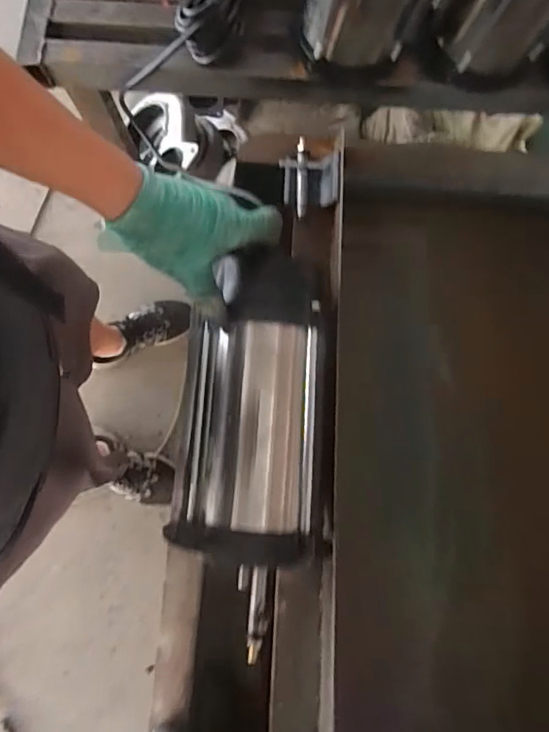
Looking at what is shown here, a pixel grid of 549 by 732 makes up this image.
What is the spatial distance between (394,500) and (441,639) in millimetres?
169

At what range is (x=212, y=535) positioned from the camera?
0.44m

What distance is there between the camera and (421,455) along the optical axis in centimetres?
85.1

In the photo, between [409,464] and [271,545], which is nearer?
[271,545]

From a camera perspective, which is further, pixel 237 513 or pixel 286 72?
pixel 286 72

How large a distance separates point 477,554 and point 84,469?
524 millimetres

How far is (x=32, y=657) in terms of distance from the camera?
4.371ft

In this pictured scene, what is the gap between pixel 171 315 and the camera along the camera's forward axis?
1350 millimetres

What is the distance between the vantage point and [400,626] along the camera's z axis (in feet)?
2.43

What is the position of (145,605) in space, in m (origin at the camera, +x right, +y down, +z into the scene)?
(-0.308, 0.516, 1.345)

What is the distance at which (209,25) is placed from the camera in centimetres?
56.1

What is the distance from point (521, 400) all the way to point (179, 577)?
1.821 feet

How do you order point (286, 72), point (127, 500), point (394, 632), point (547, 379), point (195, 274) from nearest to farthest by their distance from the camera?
1. point (195, 274)
2. point (286, 72)
3. point (394, 632)
4. point (547, 379)
5. point (127, 500)

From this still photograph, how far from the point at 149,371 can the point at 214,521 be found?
95.1 centimetres

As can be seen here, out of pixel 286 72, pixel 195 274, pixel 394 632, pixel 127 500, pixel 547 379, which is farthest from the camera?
pixel 127 500

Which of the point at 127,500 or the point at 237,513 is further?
the point at 127,500

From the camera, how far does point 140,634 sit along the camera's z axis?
4.393 ft

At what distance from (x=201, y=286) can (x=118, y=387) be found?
970mm

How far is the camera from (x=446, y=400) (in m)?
0.86

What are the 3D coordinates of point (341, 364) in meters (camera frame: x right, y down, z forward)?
(0.107, -0.021, 0.887)

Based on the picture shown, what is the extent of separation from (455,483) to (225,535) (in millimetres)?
489

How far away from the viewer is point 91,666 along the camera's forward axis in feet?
4.38

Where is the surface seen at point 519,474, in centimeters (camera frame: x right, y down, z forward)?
(34.3, 13.2, 81.4)
